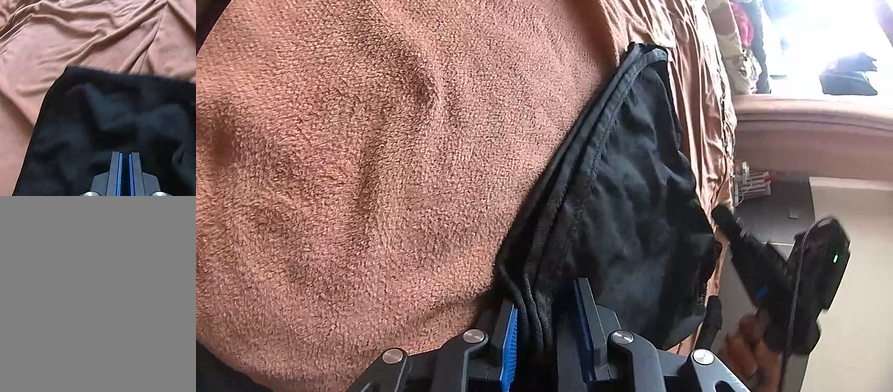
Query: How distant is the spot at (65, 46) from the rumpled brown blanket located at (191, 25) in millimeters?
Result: about 194 mm
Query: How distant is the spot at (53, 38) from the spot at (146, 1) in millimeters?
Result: about 175 mm
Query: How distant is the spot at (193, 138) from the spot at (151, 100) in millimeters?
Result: about 50 mm
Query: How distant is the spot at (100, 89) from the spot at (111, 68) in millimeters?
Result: about 40 mm
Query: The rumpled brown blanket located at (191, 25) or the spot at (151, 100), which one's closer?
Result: the spot at (151, 100)
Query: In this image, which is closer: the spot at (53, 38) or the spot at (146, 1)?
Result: the spot at (146, 1)
